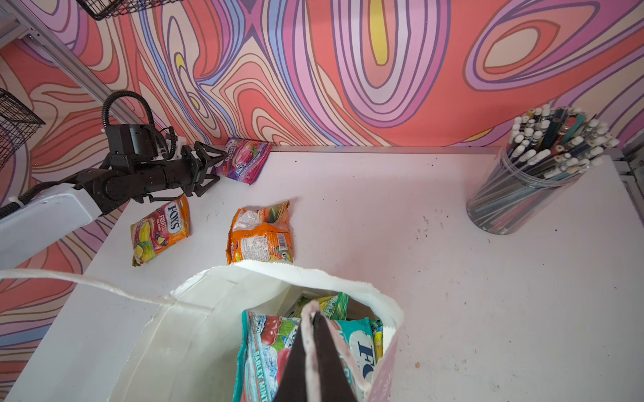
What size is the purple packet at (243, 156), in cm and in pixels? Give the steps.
Real span ≈ 11.4 cm
Edge pixels: (234, 179), (251, 140)
Span in the image = √((251 - 234)² + (179 - 140)²) = 43 px
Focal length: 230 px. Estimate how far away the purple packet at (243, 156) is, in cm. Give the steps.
Depth = focal length · real span / span in the image = 230 · 11.4 / 43 = 61.0 cm
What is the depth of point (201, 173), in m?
0.509
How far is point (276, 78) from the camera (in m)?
0.493
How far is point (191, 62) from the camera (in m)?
0.513
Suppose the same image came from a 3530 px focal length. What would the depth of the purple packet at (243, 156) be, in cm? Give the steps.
Depth = focal length · real span / span in the image = 3530 · 11.4 / 43 = 935.9 cm
